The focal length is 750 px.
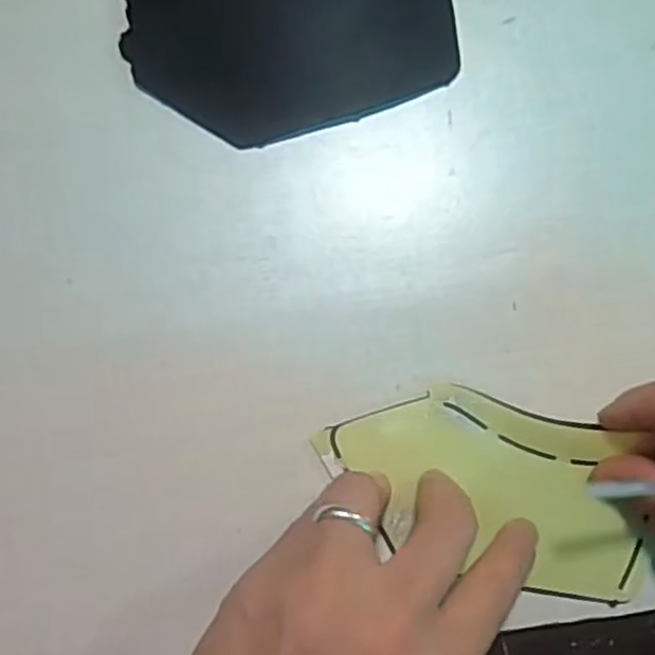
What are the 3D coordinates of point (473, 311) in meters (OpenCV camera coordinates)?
(0.060, -0.006, 0.303)

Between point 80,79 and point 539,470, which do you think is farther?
point 80,79

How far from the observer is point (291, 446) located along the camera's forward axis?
0.297 meters

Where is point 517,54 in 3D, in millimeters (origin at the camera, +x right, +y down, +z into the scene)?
(81, -114, 319)

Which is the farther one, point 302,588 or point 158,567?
point 158,567

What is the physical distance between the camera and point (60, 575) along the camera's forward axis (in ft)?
0.979

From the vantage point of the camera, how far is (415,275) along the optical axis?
0.307m

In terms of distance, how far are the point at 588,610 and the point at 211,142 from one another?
24.4 cm

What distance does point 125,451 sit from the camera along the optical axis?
1.007 feet

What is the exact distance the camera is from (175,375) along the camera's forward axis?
310mm

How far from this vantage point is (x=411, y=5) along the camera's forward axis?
0.316 m

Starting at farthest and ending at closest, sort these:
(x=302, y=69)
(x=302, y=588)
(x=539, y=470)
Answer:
1. (x=302, y=69)
2. (x=539, y=470)
3. (x=302, y=588)

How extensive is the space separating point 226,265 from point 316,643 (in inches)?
6.34

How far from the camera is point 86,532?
0.302 m

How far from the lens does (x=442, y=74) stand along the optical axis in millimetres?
318

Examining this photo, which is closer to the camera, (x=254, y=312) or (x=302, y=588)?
(x=302, y=588)

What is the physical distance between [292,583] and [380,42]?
218 millimetres

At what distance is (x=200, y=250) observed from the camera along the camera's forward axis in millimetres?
315

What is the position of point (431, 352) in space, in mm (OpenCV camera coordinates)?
(42, 11, 301)

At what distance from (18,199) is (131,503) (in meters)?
0.135

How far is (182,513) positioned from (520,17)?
25.0 cm

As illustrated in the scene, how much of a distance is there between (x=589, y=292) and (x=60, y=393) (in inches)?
8.72

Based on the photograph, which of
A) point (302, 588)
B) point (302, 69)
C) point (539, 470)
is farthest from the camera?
point (302, 69)
